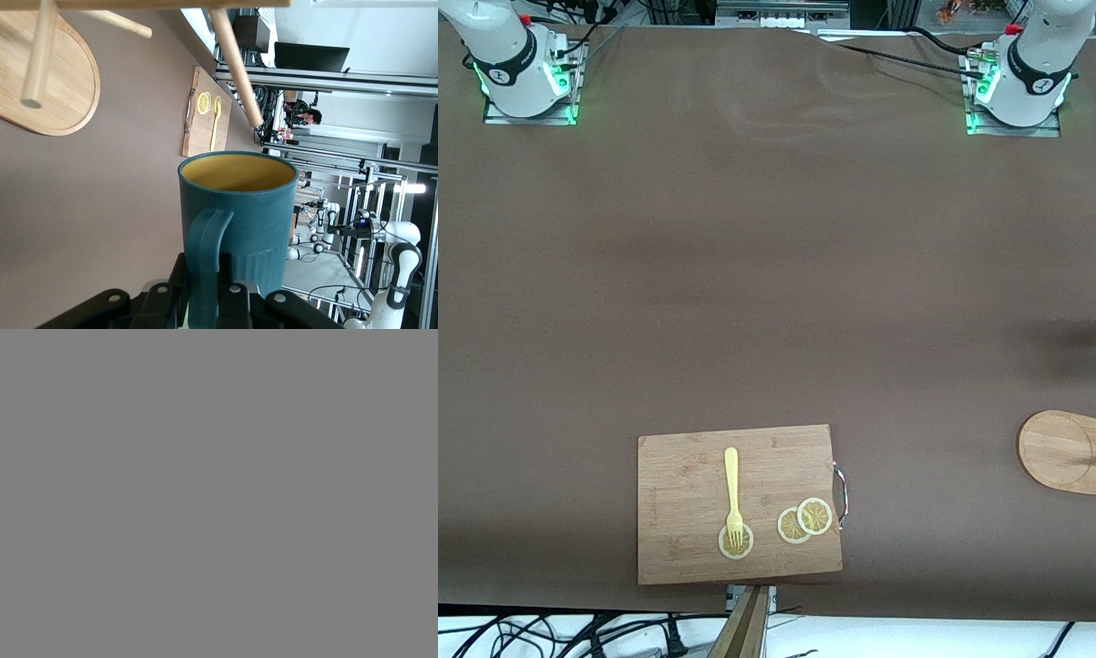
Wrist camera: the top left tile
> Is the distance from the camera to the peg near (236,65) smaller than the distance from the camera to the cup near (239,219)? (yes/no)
No.
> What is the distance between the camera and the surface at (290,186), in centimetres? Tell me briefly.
From the viewpoint of this photo, the surface at (290,186) is 15.0 centimetres away.
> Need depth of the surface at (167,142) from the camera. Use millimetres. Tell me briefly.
In this image, the depth of the surface at (167,142) is roughly 619 millimetres.
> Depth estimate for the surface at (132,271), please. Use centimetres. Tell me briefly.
From where the picture was taken, the surface at (132,271) is about 56.0 centimetres away.
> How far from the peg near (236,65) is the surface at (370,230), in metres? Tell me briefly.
The real-world distance between the surface at (370,230) and the peg near (236,65) is approximately 1.152 metres.
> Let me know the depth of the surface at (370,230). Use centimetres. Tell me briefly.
The surface at (370,230) lies at roughly 109.1 centimetres from the camera.
